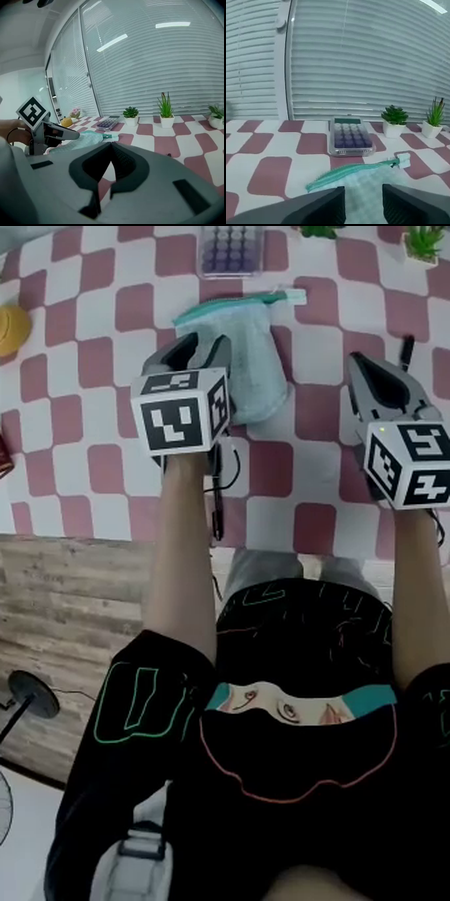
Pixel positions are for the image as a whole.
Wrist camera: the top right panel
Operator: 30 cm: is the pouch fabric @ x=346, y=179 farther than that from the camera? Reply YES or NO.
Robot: NO
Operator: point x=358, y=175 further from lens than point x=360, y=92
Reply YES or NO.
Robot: NO
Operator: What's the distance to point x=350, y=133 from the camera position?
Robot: The camera is separated from point x=350, y=133 by 25.2 cm.
